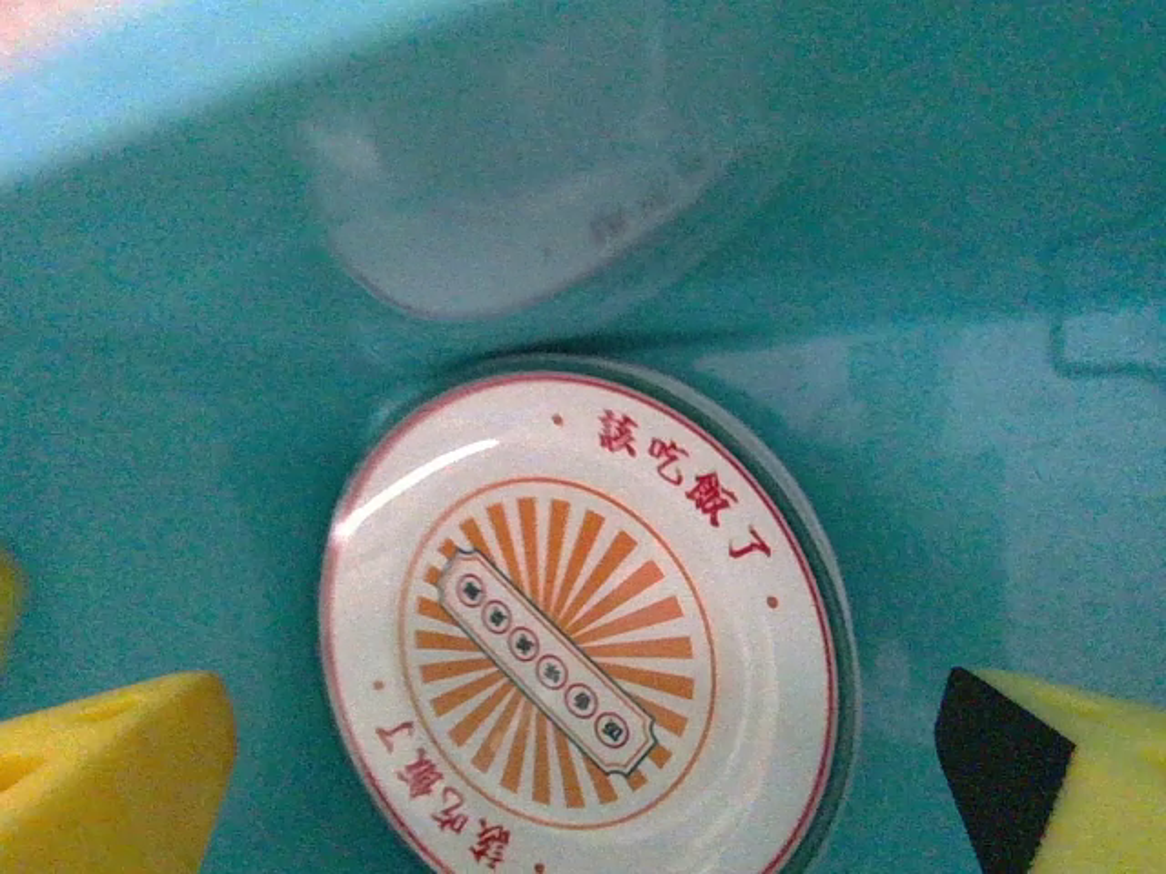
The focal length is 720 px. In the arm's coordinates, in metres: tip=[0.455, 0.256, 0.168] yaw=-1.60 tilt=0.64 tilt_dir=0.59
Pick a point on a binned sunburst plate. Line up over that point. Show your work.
Binned sunburst plate: at (583, 619)
Spot straight below the gripper: (749, 583)
Error right in the image ≈ -0.053 m
Error up in the image ≈ -0.014 m
Image right, in the arm's axes = (cos(yaw), sin(yaw)) = (cos(-1.60), sin(-1.60)) = (-0.029, -1.000)
Image up, in the arm's axes = (-sin(yaw), cos(yaw)) = (1.000, -0.029)
Move = error right × image right + error up × image up = -0.053 × (-0.029, -1.000) + (-0.014) × (1.000, -0.029) = (-0.012, 0.053) m
Target = tip + move = (0.455, 0.256) + (-0.012, 0.053) = (0.443, 0.309) m
Length of the move = √((-0.012)² + 0.053²) = 0.054 m
Lined up to begin with (within 0.02 m)? 0.054 ≥ 0.02, so no
